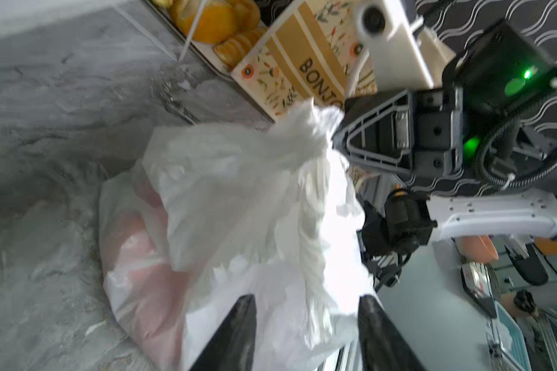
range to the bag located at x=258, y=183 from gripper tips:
88 millimetres
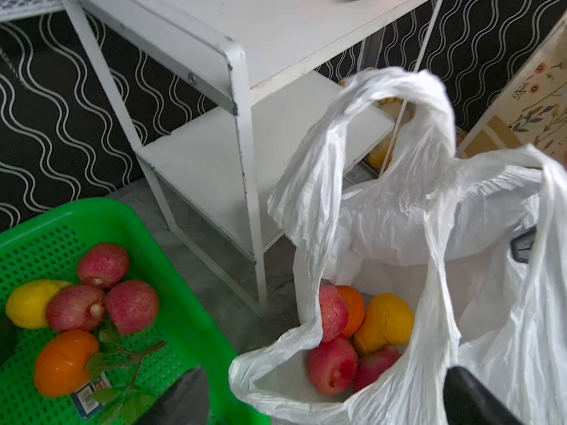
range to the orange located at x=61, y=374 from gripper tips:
375 millimetres
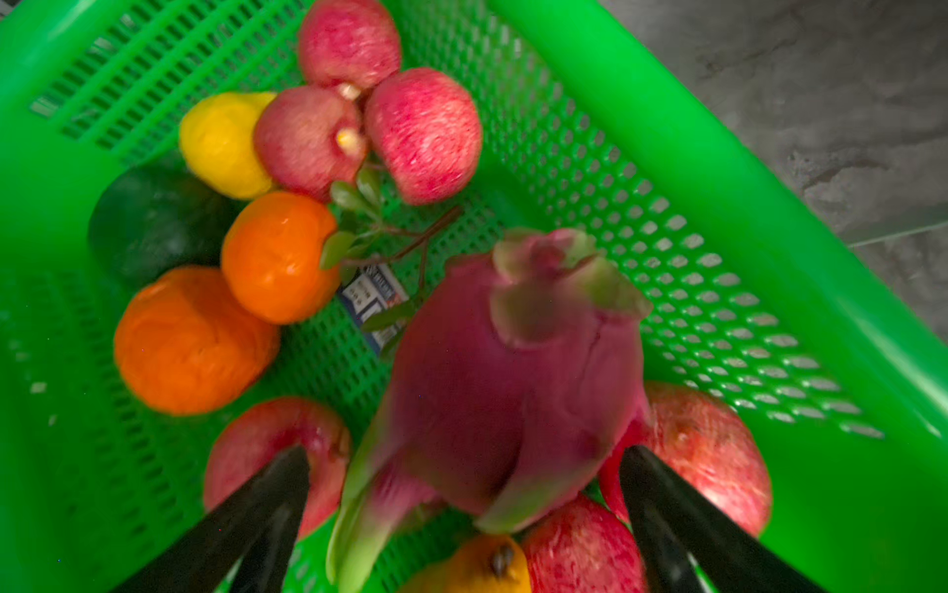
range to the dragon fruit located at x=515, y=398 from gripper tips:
25 millimetres
